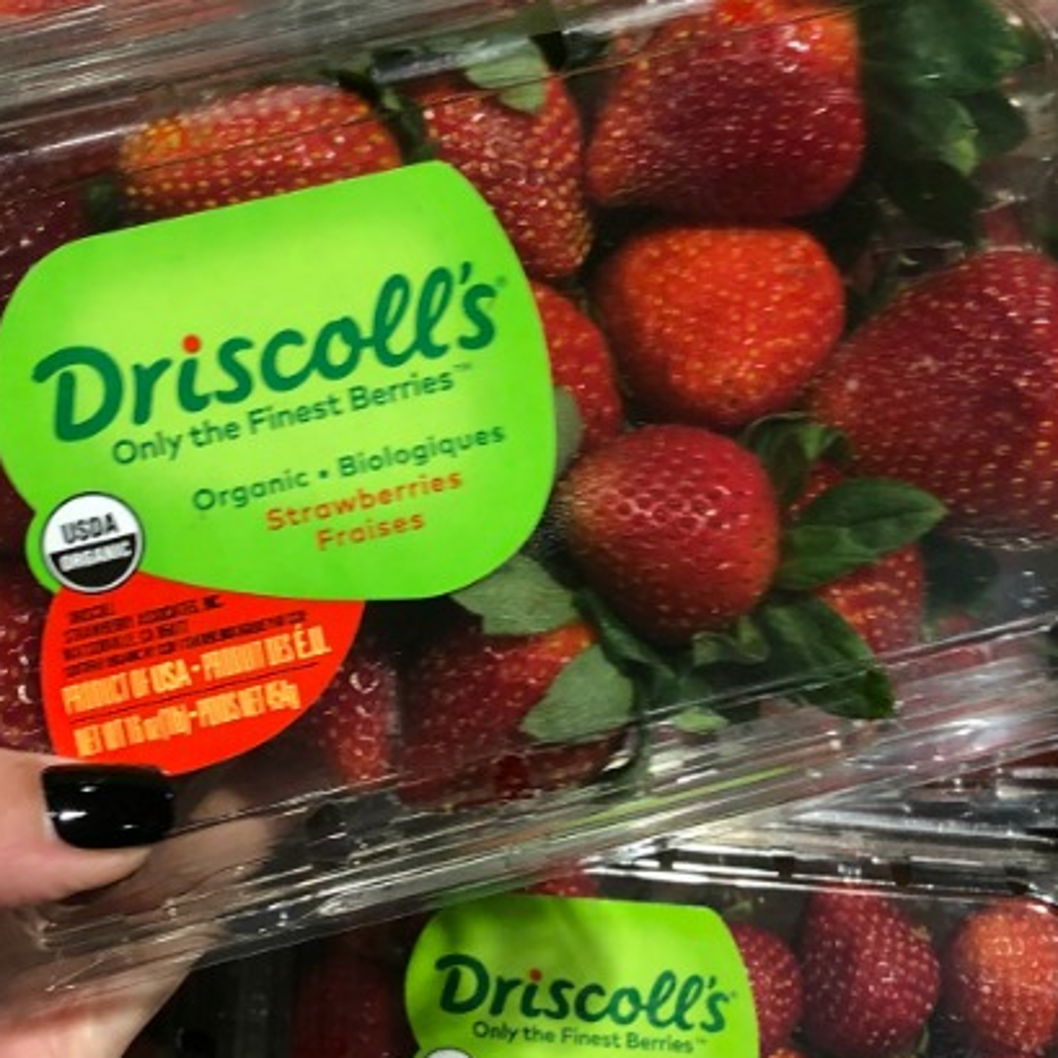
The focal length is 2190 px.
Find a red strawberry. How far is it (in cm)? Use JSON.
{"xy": [989, 402], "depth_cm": 26.8}
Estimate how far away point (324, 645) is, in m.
0.262
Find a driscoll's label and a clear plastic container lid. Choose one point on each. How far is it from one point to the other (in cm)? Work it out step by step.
Driscoll's label: at (265, 451), depth ≈ 26.1 cm
Clear plastic container lid: at (448, 371), depth ≈ 26.3 cm
Offset across the image ≈ 2.4 cm
Depth offset = 26.3 − 26.1 = 0.2 cm
Total distance = √(offset across the image² + depth offset²) = √(2.4² + 0.2²) = 2.4 cm
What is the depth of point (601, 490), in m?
0.264
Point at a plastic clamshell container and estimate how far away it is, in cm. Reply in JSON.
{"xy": [412, 34], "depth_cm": 28.6}
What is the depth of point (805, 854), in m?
0.359
